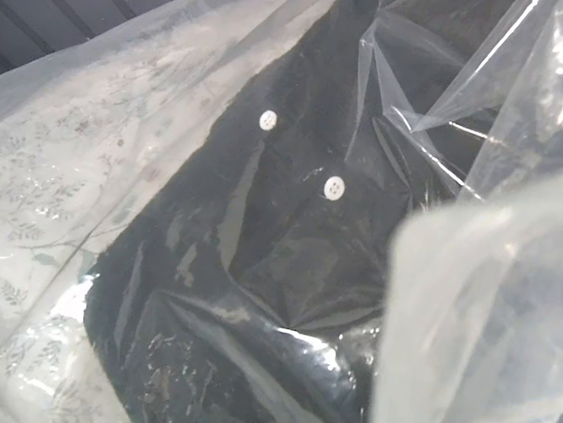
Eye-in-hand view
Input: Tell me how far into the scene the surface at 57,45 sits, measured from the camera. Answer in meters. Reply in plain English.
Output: In this image, the depth of the surface at 57,45 is roughly 0.611 meters.
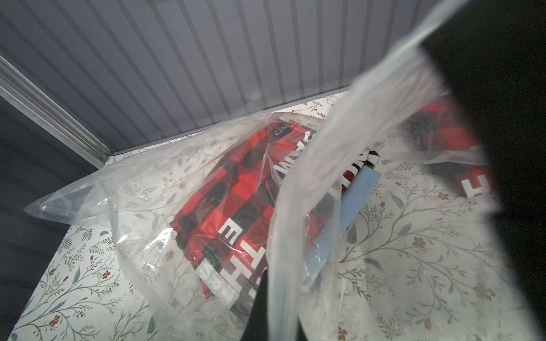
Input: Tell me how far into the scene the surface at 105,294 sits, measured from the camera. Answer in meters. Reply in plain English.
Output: In this image, the depth of the surface at 105,294 is roughly 0.338 meters.
